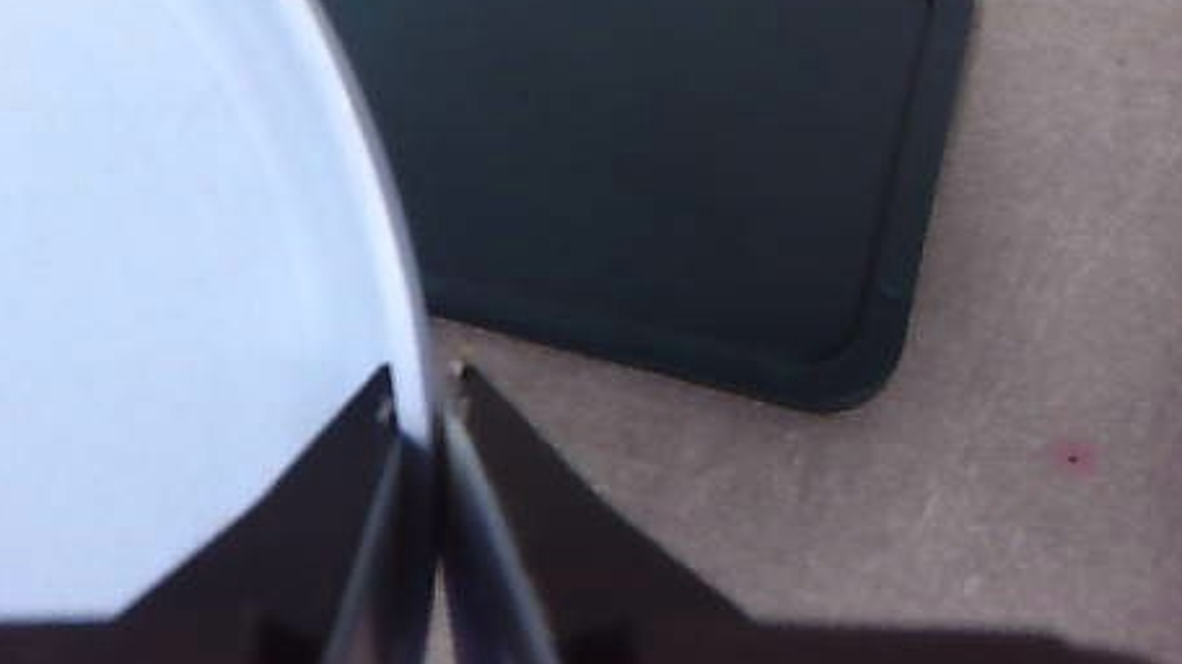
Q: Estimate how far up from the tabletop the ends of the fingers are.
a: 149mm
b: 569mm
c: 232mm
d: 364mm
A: c: 232mm
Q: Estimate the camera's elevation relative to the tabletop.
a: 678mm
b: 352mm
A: b: 352mm
